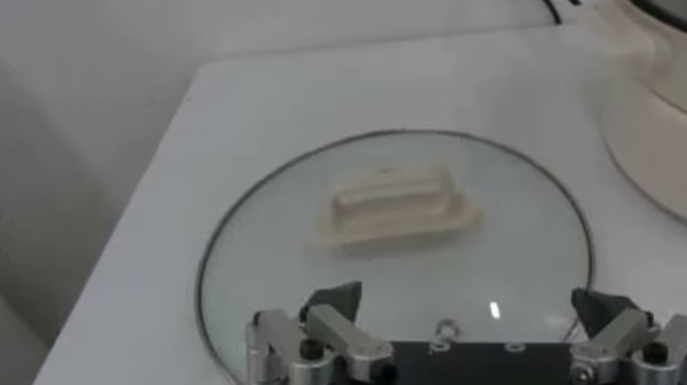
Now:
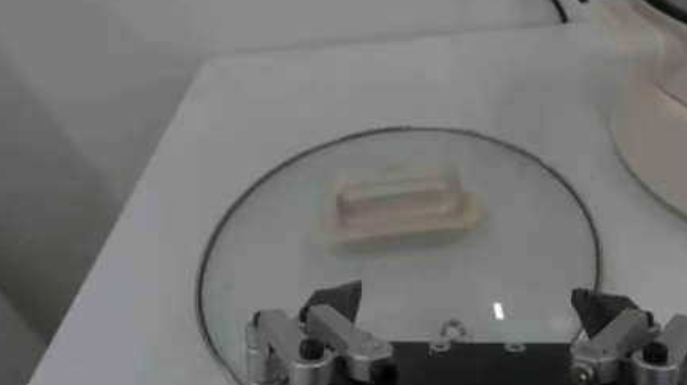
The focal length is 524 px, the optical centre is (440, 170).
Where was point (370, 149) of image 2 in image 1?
[366, 152]
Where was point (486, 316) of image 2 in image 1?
[483, 315]
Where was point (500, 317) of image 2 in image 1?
[496, 316]
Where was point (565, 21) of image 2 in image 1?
[558, 22]
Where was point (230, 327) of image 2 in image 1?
[230, 329]
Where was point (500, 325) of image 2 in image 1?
[496, 324]
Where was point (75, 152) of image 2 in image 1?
[73, 157]
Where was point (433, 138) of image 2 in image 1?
[429, 141]
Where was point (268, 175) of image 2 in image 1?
[266, 178]
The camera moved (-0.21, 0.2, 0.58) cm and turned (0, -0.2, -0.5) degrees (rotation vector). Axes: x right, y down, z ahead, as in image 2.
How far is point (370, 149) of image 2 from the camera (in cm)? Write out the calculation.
Same point in image 1: (366, 152)
Lens distortion: small
Corrected for the turn = (366, 152) rotated by (0, 0.2, 0.5) degrees = (368, 151)
Disparity in x = 368 - 370 = -2 px, too small to triangulate
Depth ≈ 46.6 cm
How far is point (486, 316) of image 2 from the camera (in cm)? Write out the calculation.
Same point in image 1: (483, 315)
Lens distortion: small
Corrected for the turn = (483, 315) rotated by (0, 0.2, 0.5) degrees = (484, 315)
Disparity in x = 484 - 486 = -2 px, too small to triangulate
Depth ≈ 33.0 cm
